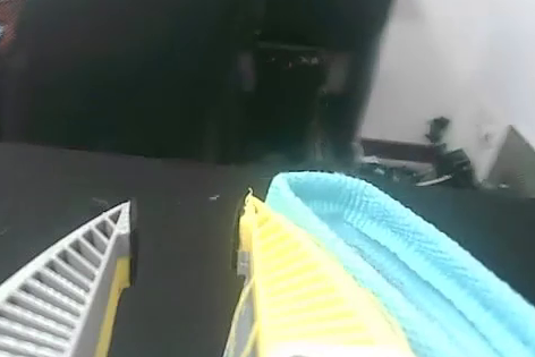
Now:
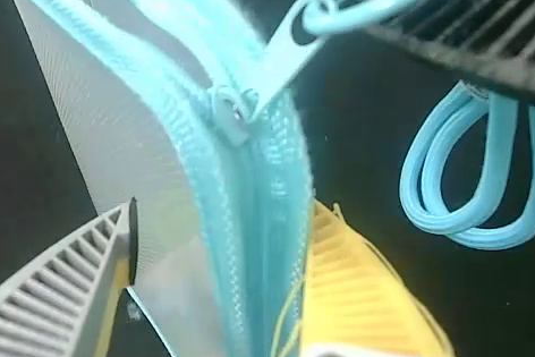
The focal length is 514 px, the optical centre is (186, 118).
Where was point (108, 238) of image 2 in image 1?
on the gripper
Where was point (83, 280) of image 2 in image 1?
on the gripper
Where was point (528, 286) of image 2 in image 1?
out of view
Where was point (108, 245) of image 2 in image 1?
on the gripper
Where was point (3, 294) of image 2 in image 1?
on the gripper
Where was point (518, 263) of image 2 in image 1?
out of view
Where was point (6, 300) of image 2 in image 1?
on the gripper
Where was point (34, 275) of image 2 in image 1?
on the gripper
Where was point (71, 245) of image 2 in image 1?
on the gripper
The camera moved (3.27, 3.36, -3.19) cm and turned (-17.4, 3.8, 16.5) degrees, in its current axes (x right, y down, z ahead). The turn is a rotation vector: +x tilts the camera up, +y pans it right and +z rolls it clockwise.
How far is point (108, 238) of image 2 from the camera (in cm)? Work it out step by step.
In image 1: it moves with the camera, so can't triangulate
Depth by eye ≈ 11.4 cm
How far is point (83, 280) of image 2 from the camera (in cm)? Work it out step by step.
In image 1: it moves with the camera, so can't triangulate
Depth by eye ≈ 9.9 cm
